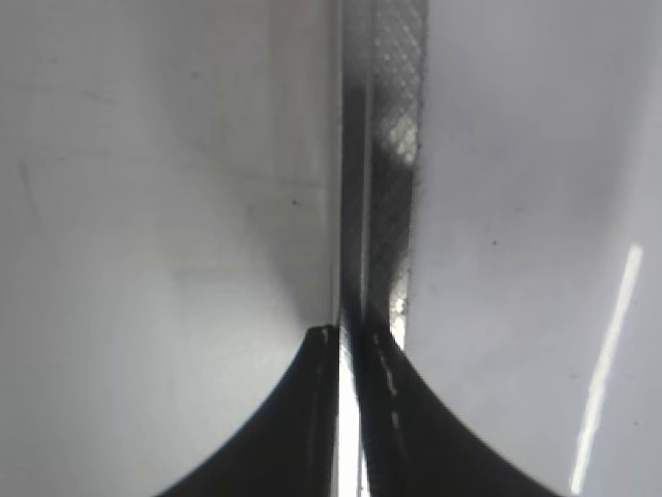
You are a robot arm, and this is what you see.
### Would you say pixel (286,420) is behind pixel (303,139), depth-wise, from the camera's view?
No

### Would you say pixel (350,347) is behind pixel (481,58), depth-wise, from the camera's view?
Yes

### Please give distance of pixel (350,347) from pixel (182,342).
1.6 in

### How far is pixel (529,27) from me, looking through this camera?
4.2 in

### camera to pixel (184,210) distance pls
4.3 in

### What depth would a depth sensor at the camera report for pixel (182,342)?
4.8 in

